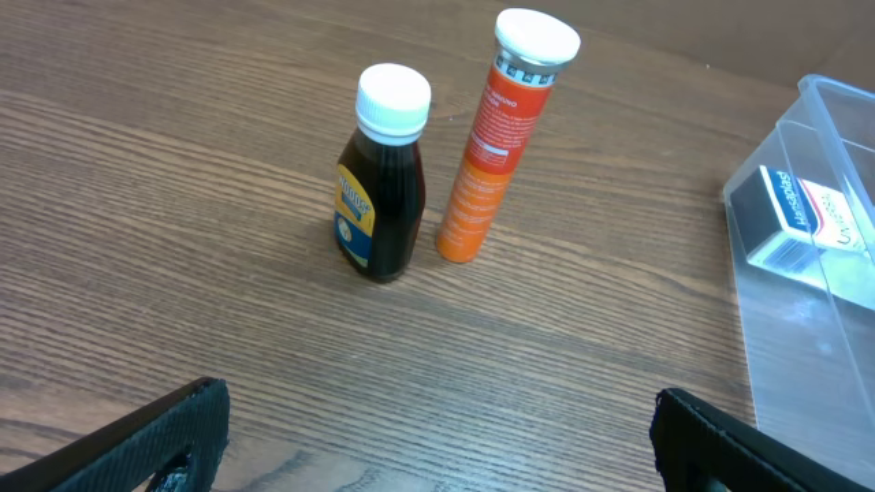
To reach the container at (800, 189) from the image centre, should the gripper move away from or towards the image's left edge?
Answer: Away from
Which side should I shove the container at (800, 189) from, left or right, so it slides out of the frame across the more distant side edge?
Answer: Right
